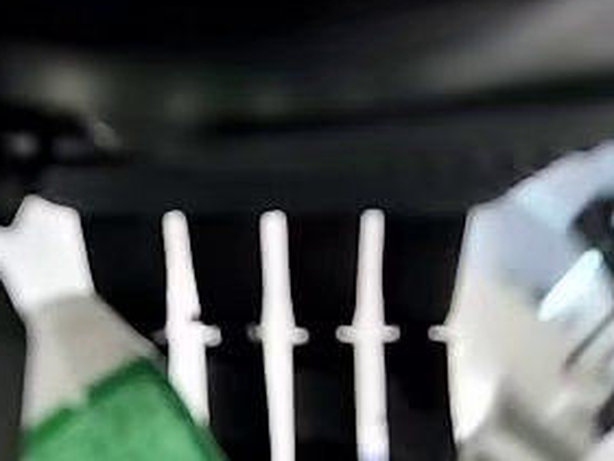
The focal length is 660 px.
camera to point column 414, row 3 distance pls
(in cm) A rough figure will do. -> Maybe 5 cm.
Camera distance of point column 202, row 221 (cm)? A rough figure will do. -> Point column 202, row 221 sits about 10 cm away.
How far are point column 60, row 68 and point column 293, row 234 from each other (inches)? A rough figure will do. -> Straight line: 2 in.
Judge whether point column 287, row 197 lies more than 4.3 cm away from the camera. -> yes
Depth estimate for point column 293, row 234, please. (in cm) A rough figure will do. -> Close to 10 cm.
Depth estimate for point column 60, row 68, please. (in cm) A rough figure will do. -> Close to 6 cm.
